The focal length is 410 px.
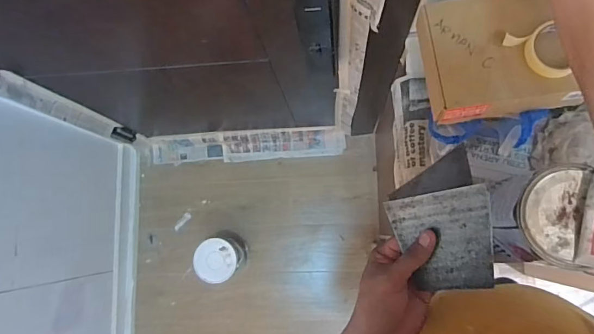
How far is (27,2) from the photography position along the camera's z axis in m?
1.060

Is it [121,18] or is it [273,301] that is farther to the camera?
[273,301]

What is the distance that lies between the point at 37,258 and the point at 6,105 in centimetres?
52.3

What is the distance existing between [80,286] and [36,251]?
0.980 ft

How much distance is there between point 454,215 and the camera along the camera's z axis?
41.2 cm

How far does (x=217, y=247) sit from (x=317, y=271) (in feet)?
1.609

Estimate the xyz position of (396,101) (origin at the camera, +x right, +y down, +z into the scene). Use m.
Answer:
(0.229, -0.151, 0.953)

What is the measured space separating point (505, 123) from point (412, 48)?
10.31 inches

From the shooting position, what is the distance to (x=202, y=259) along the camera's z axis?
5.383 feet

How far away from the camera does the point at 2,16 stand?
3.312ft

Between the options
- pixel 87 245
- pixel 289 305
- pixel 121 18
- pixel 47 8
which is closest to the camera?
pixel 47 8

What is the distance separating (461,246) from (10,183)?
1.346 metres

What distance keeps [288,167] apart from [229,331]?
0.771 metres

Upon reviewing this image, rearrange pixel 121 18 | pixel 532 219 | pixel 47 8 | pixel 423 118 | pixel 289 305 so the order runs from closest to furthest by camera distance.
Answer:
pixel 532 219 < pixel 423 118 < pixel 47 8 < pixel 121 18 < pixel 289 305

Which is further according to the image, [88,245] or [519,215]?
[88,245]

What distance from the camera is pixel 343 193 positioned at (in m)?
1.905

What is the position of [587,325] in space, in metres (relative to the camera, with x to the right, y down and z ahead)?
(0.274, 0.150, 0.389)

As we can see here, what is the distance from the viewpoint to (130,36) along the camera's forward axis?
4.362ft

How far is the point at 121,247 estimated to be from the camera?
188.6 cm

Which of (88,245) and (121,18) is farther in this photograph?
(88,245)

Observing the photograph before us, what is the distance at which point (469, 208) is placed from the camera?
401 mm

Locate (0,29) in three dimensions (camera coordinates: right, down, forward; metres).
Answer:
(-0.733, -0.340, 1.021)

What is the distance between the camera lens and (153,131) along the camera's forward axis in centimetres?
196.1
